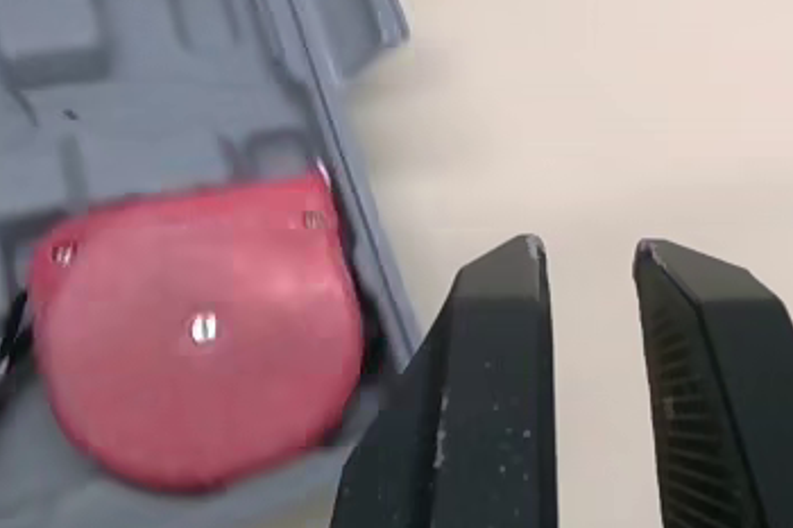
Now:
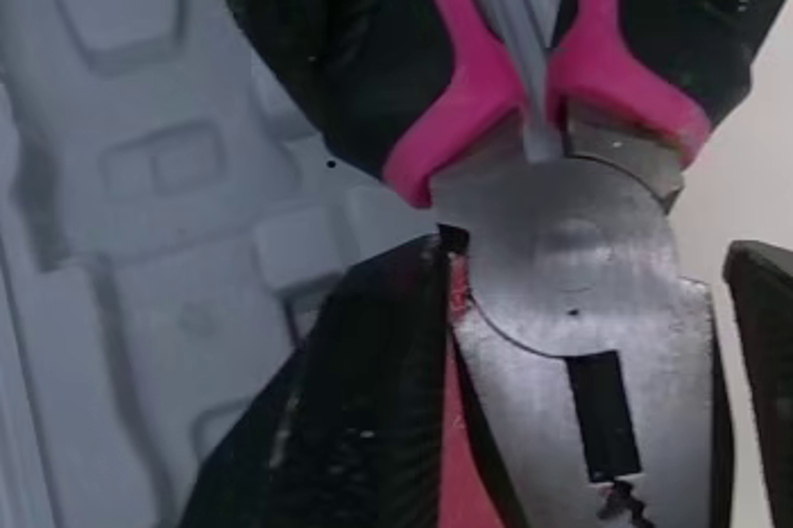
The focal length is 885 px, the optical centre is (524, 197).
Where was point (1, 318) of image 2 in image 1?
out of view
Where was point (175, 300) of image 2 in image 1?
out of view
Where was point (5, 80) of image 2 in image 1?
out of view
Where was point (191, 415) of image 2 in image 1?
out of view
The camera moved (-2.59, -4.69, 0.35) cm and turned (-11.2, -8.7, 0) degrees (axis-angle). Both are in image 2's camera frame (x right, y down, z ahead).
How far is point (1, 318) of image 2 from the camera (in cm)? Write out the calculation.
In image 1: out of view, so can't triangulate
Estimated depth ≈ 16.2 cm
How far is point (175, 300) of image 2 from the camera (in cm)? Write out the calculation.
In image 1: out of view, so can't triangulate
Estimated depth ≈ 17.5 cm
